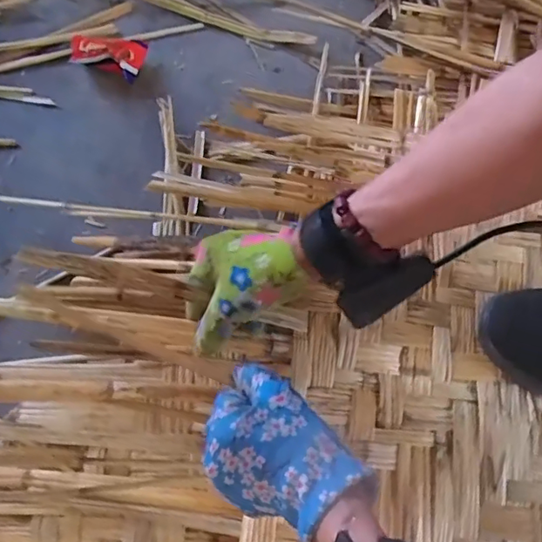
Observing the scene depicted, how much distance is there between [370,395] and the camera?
1.469ft

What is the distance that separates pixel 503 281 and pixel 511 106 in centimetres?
26.8

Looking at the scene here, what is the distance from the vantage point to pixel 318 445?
33.0cm

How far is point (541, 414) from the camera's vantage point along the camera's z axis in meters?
0.448

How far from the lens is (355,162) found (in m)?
0.493

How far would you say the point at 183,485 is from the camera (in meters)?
0.426

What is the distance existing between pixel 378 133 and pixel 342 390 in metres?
0.230

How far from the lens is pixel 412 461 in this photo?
43.9 cm

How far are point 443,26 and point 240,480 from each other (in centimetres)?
48.1

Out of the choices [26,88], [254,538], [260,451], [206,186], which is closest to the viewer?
[260,451]

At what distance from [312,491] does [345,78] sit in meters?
0.398

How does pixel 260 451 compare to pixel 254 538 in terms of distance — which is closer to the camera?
pixel 260 451

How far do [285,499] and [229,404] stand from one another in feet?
0.222

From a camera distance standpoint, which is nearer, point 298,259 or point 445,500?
point 298,259

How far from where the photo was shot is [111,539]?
0.426 metres

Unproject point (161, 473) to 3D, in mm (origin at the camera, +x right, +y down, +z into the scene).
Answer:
(-86, 159, 430)

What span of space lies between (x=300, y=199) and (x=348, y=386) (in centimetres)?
16.8

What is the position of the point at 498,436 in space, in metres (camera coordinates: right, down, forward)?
(0.185, 0.135, 0.445)

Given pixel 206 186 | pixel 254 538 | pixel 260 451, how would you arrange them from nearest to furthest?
pixel 260 451
pixel 254 538
pixel 206 186

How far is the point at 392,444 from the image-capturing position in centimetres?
43.9

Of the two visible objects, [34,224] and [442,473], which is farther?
[34,224]

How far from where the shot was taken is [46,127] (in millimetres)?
550

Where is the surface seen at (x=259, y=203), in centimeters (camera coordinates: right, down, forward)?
(-1.1, -6.1, 49.8)
